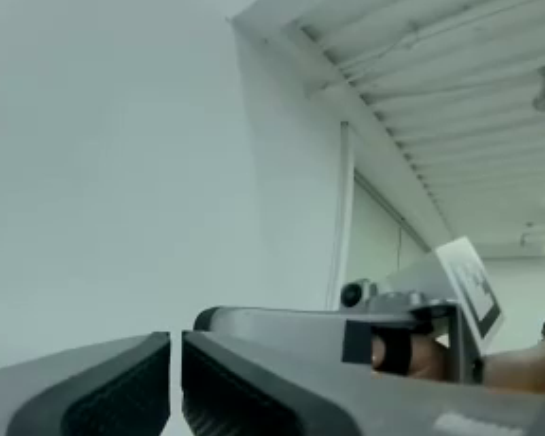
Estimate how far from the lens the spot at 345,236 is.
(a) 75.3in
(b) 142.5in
(a)
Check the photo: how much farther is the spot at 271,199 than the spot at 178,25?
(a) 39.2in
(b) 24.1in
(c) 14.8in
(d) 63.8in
(c)
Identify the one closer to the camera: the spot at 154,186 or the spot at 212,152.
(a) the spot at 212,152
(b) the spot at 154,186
(b)
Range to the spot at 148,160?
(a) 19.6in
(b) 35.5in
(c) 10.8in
(b)
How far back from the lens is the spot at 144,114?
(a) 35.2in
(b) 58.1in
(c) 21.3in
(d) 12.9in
(a)
